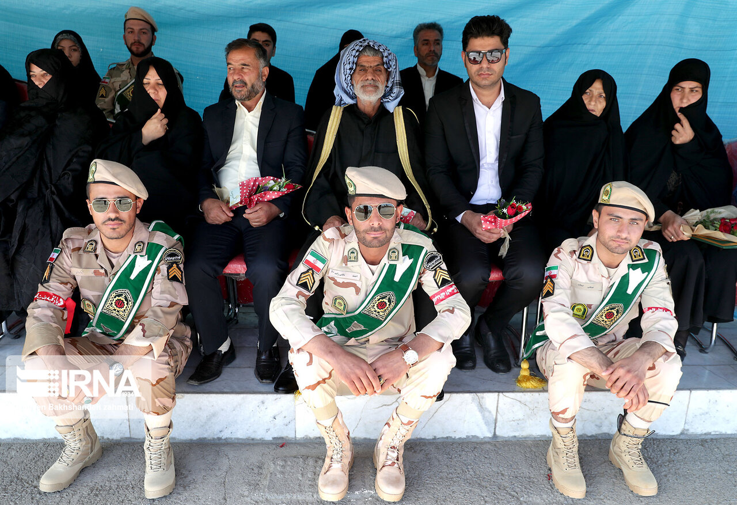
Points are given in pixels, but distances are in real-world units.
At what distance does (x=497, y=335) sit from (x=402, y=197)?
119cm

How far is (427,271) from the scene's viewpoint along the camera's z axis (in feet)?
8.66

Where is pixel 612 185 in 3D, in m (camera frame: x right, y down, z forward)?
(1.16, -0.32, 2.64)

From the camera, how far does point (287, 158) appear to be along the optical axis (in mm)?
3438

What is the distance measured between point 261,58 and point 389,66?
0.79 m

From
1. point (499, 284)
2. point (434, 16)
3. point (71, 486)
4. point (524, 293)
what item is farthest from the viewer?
point (434, 16)

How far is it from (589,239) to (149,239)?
7.21ft

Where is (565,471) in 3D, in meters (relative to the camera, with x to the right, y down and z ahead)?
(0.89, 1.00, 2.52)

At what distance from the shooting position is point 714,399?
2.94 meters

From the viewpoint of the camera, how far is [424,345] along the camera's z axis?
237 centimetres

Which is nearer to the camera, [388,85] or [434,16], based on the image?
[388,85]

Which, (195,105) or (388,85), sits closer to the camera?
(388,85)

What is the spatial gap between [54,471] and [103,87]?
282cm

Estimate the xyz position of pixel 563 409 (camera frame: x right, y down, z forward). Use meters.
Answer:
(0.87, 0.70, 2.47)

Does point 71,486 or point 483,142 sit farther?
point 483,142

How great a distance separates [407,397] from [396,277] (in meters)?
0.57

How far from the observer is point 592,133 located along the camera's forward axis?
3.45 m

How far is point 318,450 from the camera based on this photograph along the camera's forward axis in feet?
9.12

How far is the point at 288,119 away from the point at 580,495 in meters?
2.58

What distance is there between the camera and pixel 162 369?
8.09 feet

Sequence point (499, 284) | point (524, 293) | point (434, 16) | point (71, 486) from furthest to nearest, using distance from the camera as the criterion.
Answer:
point (434, 16) > point (499, 284) > point (524, 293) > point (71, 486)

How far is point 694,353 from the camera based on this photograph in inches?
133

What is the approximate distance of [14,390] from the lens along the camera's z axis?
2805 mm
